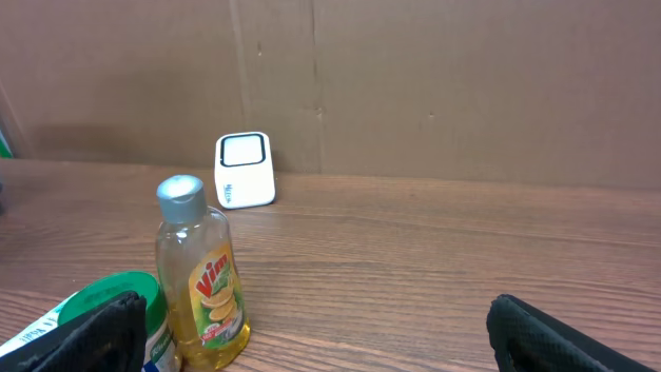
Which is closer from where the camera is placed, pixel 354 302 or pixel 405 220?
pixel 354 302

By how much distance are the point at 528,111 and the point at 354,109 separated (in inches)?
10.79

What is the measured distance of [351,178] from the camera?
2.077 feet

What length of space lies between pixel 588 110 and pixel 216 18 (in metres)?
0.612

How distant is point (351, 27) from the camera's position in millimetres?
539

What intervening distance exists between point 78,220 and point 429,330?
536mm

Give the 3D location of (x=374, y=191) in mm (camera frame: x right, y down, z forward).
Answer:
(75, 9, 583)

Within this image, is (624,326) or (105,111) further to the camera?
(105,111)

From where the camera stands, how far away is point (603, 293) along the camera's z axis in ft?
1.144

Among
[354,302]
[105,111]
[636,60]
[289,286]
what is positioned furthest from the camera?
[105,111]

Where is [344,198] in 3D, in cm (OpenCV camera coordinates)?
(2.2, 2.1, 56.3)

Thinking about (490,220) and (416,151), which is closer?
(490,220)

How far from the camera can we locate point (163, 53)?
2.074 ft

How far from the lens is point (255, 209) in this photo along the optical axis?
540 mm

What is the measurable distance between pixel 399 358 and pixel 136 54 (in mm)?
687

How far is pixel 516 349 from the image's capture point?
8.3 cm

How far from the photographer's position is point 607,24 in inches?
18.23

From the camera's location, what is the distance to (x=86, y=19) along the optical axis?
0.638 metres

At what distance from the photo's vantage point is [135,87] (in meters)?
0.679

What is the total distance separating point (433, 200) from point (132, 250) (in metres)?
0.442

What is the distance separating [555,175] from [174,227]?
1.911 ft

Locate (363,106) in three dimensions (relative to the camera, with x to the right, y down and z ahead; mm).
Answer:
(56, -136, 590)

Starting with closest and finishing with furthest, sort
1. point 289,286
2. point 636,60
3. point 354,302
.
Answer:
point 354,302 → point 289,286 → point 636,60
